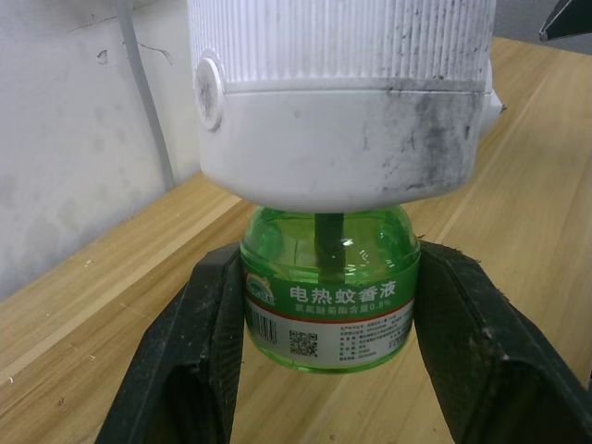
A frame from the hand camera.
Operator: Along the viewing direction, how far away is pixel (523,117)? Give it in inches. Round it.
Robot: 16 in.
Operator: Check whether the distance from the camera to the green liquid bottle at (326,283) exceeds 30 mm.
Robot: Yep.
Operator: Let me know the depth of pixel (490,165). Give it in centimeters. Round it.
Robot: 35 cm.
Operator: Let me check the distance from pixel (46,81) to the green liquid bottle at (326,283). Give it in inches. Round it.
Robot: 10 in.
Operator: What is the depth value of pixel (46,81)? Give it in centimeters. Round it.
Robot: 23 cm.
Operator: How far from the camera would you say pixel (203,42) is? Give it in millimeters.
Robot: 63 mm.
